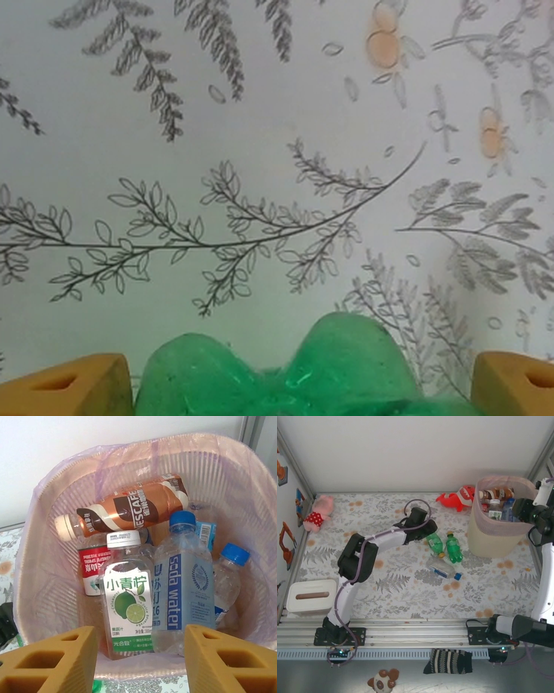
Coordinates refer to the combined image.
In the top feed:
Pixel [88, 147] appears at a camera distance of 119mm.
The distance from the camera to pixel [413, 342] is 177mm.
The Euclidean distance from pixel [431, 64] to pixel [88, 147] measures 111mm.
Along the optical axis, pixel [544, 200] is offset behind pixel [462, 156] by 30mm.
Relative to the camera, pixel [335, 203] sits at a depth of 158mm.
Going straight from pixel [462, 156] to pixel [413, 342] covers 61mm.
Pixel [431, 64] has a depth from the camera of 180mm.
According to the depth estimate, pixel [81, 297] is 119mm from the camera.
